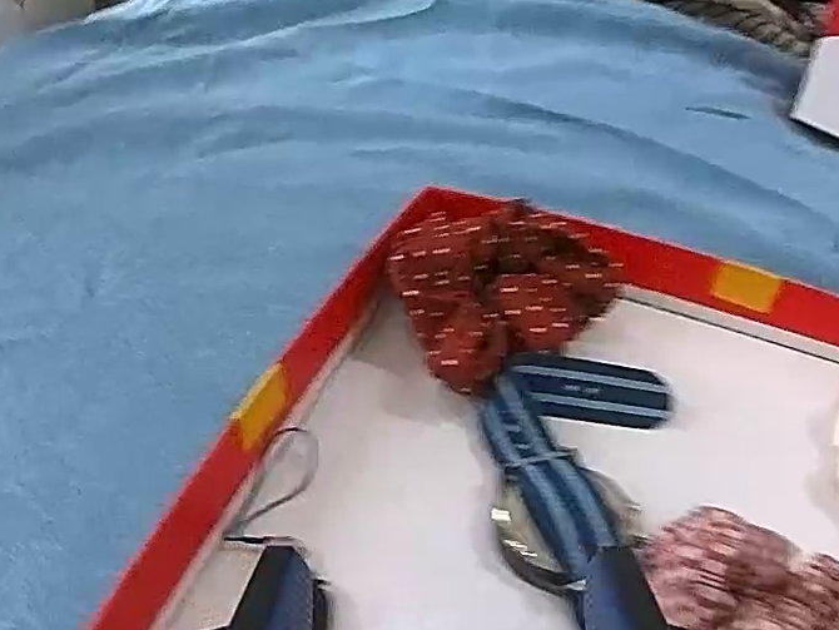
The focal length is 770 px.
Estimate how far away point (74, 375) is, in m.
0.251
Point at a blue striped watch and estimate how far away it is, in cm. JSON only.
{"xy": [556, 462], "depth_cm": 22.2}
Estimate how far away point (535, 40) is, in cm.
51.2
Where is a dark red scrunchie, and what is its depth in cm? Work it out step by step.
Position in the image: (494, 288)
Edge pixels: (411, 330), (587, 232)
Apparent size = sqrt((587 - 411)**2 + (330 - 232)**2) = 201 px
True size ~ 7.2 cm
Depth = focal length * true size / apparent size = 770 * 7.2 / 201 = 27.6 cm
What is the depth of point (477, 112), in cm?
42.7
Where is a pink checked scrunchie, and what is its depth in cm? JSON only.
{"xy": [783, 625], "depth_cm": 15.4}
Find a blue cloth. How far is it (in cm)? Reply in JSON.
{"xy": [105, 180], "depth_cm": 34.4}
